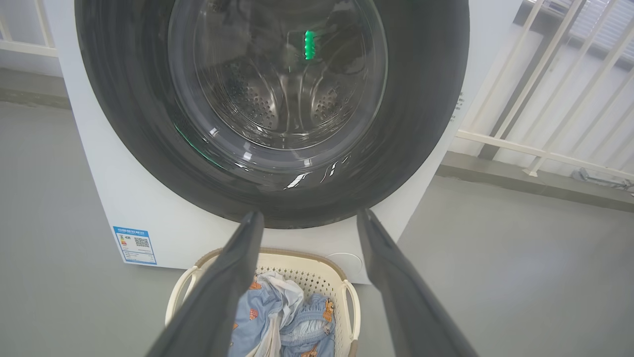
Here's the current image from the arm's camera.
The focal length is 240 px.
Given pixel [114, 163] and pixel [535, 94], the farther one from the lens is pixel [535, 94].
From the viewpoint of this photo, pixel [586, 128] is 1.388 m away.
Depth-wise, of pixel [551, 237] and pixel [188, 135], the nearer is pixel [188, 135].
Measured from the camera, pixel [285, 309] is 0.472 m away.
